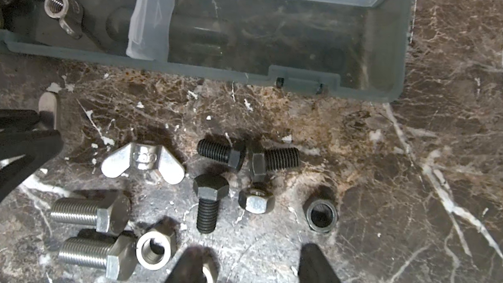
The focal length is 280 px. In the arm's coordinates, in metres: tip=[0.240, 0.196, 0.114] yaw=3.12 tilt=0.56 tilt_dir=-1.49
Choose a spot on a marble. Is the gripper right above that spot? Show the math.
Marble: pixel (490, 178)
Where the gripper would land: (260, 198)
Offset right in the picture ≈ 0.158 m
Offset up in the picture ≈ 0.010 m
Picture right, in the arm's axes = (cos(yaw), sin(yaw)) = (cos(3.12), sin(3.12)) = (-1.000, 0.022)
Picture up, in the arm's axes = (-sin(yaw), cos(yaw)) = (-0.022, -1.000)
Move = offset right × picture right + offset up × picture up = 0.158 × (-1.000, 0.022) + 0.010 × (-0.022, -1.000) = (-0.158, -0.007) m
Target = tip + move = (0.240, 0.196) + (-0.158, -0.007) = (0.082, 0.189) m
Length of the move = √((-0.158)² + (-0.007)²) = 0.158 m
Lined up (within 0.02 m)? 0.158 ≥ 0.02, so no
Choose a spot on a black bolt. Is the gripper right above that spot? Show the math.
Black bolt: pixel (212, 150)
Where the gripper would land: (260, 198)
Offset right in the picture ≈ -0.034 m
Offset up in the picture ≈ 0.027 m
Picture right, in the arm's axes = (cos(yaw), sin(yaw)) = (cos(3.12), sin(3.12)) = (-1.000, 0.022)
Picture up, in the arm's axes = (-sin(yaw), cos(yaw)) = (-0.022, -1.000)
Move = offset right × picture right + offset up × picture up = -0.034 × (-1.000, 0.022) + 0.027 × (-0.022, -1.000) = (0.033, -0.028) m
Target = tip + move = (0.240, 0.196) + (0.033, -0.028) = (0.273, 0.168) m
Length of the move = √(0.033² + (-0.028)²) = 0.043 m
Lined up (within 0.02 m)? 0.043 ≥ 0.02, so no
